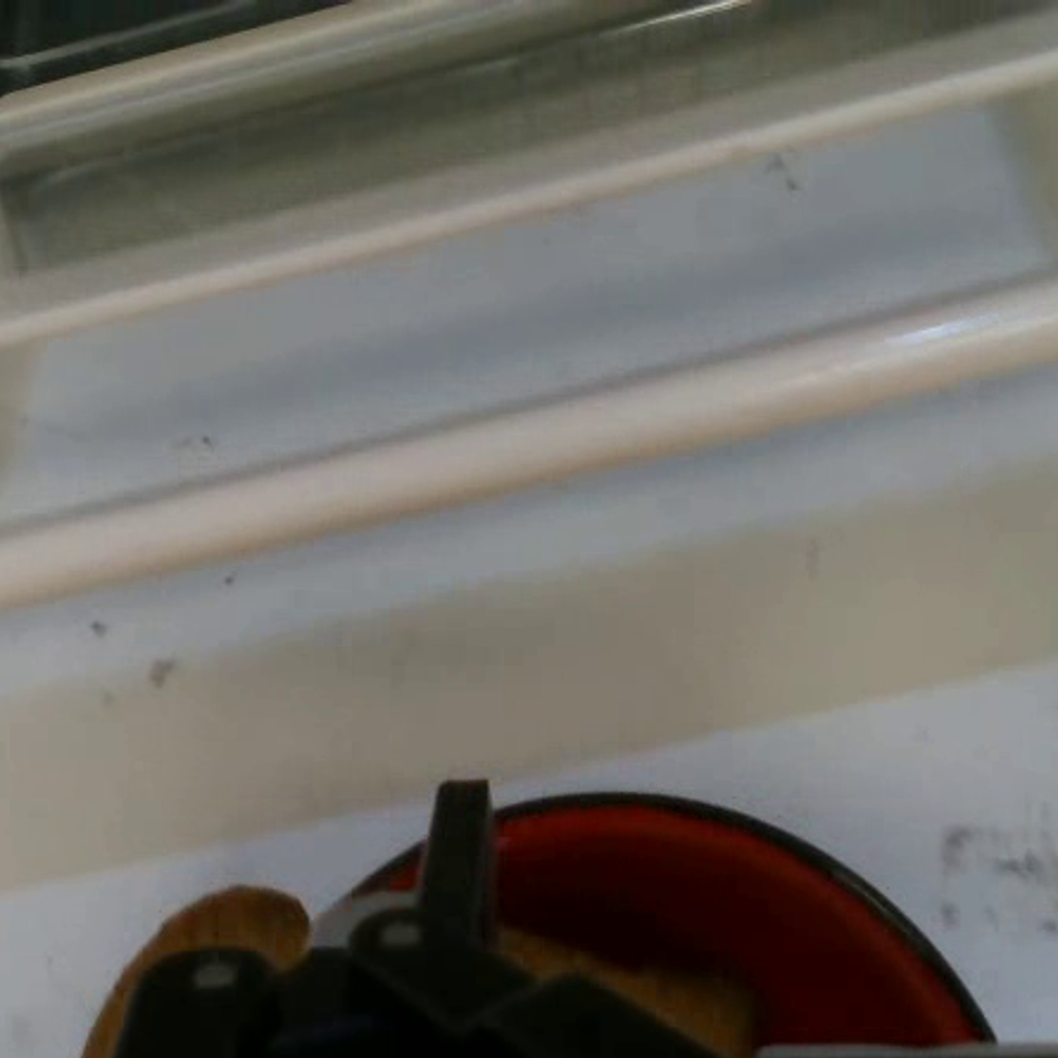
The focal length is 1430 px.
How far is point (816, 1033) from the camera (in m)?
0.294
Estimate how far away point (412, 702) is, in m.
0.395
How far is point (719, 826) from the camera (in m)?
0.292
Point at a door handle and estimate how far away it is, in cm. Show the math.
Pixel: (567, 452)
Endpoints: (535, 407), (553, 479)
Apparent size = √((553 − 535)² + (479 − 407)²) = 74 px
Actual size ≈ 1.4 cm
Distance from the camera = focal length × actual size / apparent size = 1430 × 1.4 / 74 = 27.1 cm
